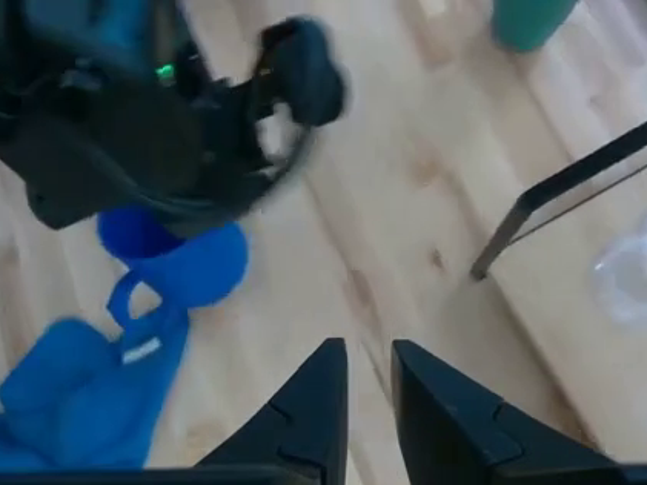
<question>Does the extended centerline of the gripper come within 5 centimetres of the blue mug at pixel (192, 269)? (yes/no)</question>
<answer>No.</answer>
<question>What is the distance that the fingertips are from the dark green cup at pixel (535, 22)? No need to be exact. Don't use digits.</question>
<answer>Forty-one centimetres.</answer>
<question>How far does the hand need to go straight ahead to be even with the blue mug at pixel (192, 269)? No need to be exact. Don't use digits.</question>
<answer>Twenty-four centimetres.</answer>
